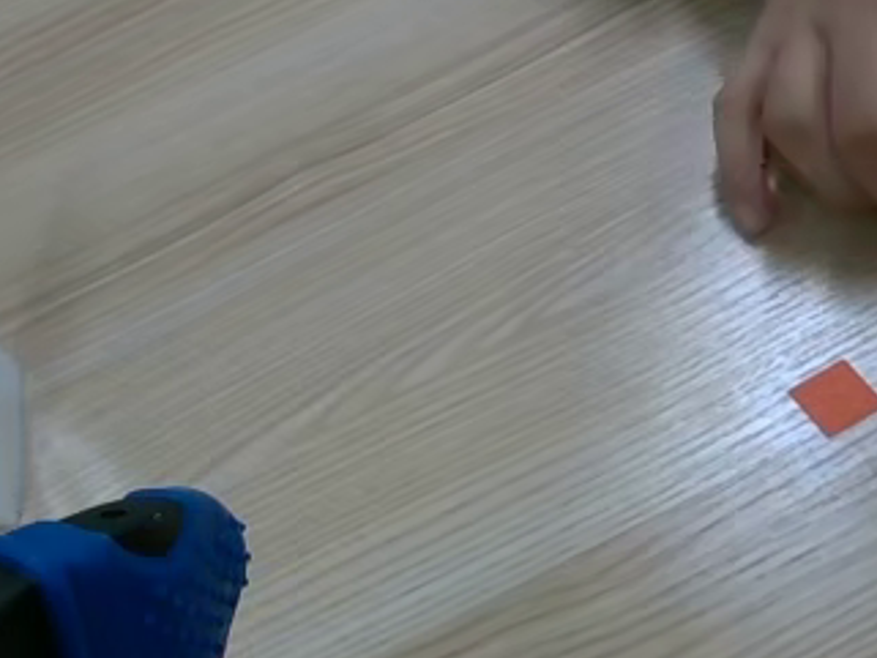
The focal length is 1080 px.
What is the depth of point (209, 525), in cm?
10.3
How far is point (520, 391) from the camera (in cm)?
33.3
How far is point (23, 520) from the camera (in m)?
0.346
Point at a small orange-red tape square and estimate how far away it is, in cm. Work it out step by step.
Position in the image: (837, 399)
Opposite edges: (809, 417), (863, 380)
Size in the image = √((863 − 809)² + (417 − 380)²) = 65 px
Physical size ≈ 2.0 cm
Distance = focal length × physical size / size in the image = 1080 × 2.0 / 65 = 33.2 cm
